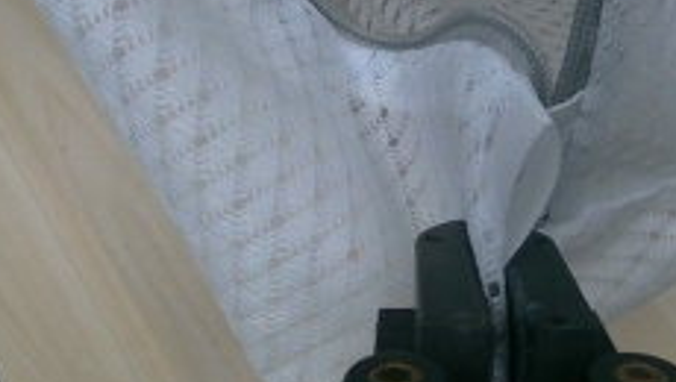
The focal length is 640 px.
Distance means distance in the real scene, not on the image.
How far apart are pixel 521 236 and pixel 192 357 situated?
146 millimetres

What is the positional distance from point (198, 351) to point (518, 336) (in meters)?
0.15

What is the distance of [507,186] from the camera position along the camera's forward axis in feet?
0.31

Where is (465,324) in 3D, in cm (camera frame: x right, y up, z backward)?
(1.6, -1.6, -7.6)

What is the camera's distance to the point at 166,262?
0.22m

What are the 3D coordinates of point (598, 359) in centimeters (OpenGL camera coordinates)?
(3.0, -1.9, -6.9)

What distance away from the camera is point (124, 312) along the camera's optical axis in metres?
0.22

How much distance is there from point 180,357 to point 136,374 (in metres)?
0.01

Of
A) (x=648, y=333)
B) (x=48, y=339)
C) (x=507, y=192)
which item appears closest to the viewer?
(x=507, y=192)

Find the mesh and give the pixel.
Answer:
[389,160]

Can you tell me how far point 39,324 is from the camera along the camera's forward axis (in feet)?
0.73

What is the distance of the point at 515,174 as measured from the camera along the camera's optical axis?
0.310 ft

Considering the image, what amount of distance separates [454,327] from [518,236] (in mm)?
25

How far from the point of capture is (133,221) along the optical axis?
22.3cm

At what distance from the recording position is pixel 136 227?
0.730 ft

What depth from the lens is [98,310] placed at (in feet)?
0.72

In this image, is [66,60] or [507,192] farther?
[66,60]
